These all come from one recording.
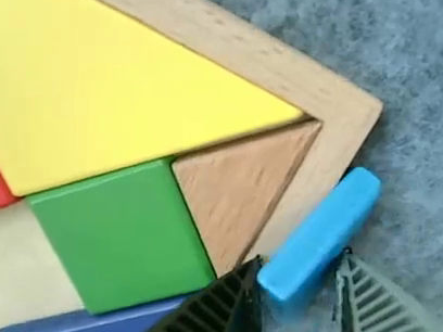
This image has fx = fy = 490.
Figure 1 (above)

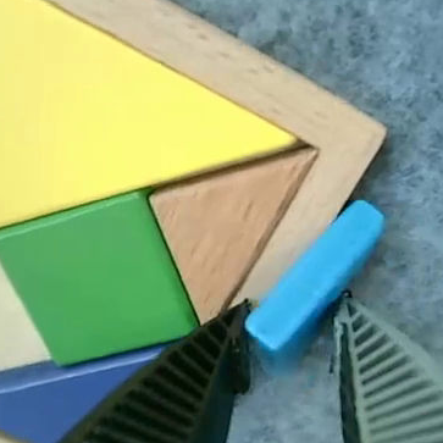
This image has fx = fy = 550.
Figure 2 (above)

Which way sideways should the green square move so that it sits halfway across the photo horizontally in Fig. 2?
Right
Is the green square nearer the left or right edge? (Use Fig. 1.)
Left
